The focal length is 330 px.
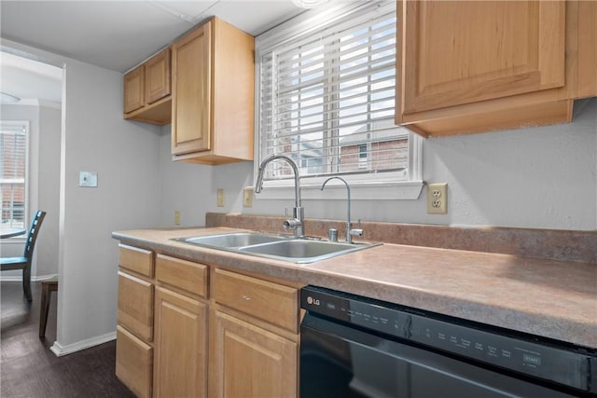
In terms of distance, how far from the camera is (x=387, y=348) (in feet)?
2.57

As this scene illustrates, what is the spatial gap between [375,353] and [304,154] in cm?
131

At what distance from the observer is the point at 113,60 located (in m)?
2.45

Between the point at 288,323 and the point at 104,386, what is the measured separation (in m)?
1.65

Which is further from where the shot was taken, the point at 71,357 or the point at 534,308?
the point at 71,357

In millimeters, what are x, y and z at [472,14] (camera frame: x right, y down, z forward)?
(518, -550, 972)

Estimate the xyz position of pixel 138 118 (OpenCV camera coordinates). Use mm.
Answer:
(-1340, -672, 2734)

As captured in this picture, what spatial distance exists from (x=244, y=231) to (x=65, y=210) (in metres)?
1.43

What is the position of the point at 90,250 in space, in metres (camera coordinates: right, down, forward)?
(-1.60, 0.39, 2.51)

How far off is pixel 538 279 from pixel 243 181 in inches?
67.9

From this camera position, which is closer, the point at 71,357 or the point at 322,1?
the point at 322,1

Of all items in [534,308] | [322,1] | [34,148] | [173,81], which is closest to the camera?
[534,308]

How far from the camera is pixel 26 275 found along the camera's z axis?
3506 mm

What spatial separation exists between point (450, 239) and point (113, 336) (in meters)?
2.63

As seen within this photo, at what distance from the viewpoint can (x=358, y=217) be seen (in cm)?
162

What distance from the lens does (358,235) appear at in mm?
1522

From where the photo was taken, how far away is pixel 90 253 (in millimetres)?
2512

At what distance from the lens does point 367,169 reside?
1647 millimetres

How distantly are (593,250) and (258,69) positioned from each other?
1.88m

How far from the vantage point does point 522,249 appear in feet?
3.79

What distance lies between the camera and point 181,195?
2740 mm

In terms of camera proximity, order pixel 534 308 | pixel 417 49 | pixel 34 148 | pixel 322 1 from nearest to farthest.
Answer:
pixel 534 308, pixel 417 49, pixel 322 1, pixel 34 148

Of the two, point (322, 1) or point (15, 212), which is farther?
point (15, 212)
